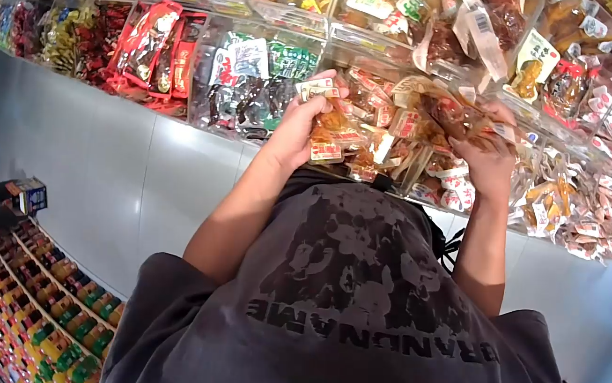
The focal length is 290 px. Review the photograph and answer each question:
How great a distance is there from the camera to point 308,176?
1.844 feet

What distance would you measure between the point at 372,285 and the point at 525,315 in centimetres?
24.3

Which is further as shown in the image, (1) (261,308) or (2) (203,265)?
(2) (203,265)

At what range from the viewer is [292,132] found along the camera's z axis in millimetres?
392

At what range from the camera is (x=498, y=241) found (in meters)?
0.34

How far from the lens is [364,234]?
35.1cm

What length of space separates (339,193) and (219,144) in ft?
7.09

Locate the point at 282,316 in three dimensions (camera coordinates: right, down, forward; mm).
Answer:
(-22, 100, 214)

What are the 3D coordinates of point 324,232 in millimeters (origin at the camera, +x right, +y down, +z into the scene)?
(22, 49, 340)

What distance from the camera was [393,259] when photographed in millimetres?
303

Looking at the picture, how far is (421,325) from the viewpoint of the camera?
22.2cm

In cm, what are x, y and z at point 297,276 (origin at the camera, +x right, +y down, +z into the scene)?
(-1.0, 8.2, 27.0)

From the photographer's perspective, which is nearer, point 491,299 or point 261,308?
point 261,308

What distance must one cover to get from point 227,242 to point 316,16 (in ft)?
1.10

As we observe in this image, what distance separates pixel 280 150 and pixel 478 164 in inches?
10.54

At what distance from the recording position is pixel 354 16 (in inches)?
14.10

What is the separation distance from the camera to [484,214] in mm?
334

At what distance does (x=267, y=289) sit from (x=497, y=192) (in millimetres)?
307

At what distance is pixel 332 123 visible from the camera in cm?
40.8

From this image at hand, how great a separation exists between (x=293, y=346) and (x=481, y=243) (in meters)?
0.30
